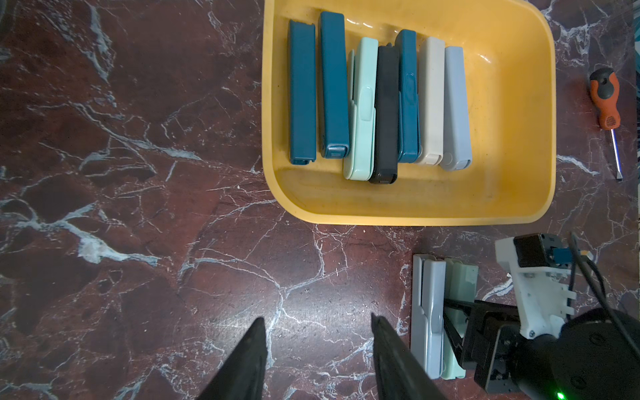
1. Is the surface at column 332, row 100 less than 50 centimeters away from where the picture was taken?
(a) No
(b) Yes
b
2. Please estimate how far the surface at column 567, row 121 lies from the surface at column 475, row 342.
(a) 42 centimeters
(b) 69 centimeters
a
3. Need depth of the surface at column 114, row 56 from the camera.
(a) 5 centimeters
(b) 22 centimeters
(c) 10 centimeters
b
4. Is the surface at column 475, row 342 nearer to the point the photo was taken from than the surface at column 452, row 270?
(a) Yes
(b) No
a
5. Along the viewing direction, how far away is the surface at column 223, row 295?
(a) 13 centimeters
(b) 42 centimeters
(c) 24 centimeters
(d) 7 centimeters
c
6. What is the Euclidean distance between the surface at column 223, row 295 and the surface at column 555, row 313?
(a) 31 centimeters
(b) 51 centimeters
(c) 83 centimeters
a
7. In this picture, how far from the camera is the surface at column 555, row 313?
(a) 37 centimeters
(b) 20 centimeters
b
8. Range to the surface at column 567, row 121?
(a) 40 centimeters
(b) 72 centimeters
a
